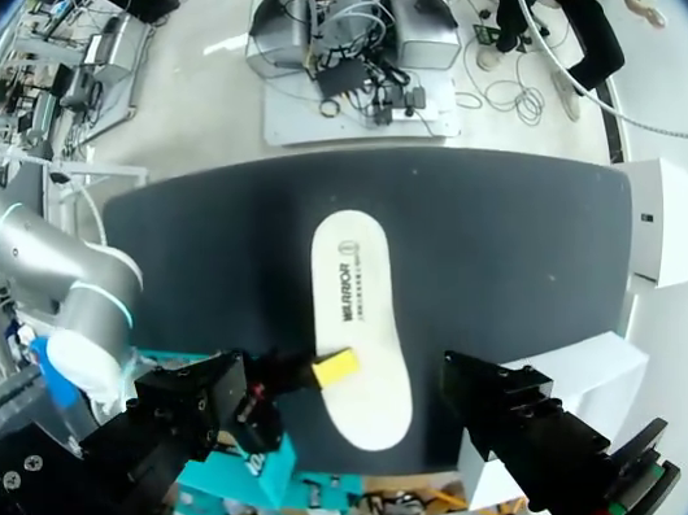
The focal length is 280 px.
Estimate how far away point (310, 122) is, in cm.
100.5
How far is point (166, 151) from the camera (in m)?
1.159
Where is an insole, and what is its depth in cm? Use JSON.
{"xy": [369, 402], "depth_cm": 24.0}
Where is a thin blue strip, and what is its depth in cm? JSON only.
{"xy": [118, 305], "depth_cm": 23.7}
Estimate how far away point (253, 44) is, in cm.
73.3
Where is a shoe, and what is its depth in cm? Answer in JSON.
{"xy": [487, 59], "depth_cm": 89.0}
